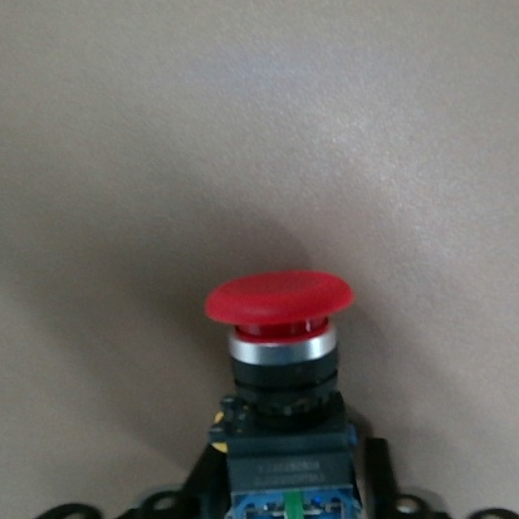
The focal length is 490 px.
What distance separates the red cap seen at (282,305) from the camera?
11.9cm
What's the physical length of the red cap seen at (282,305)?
3.7cm
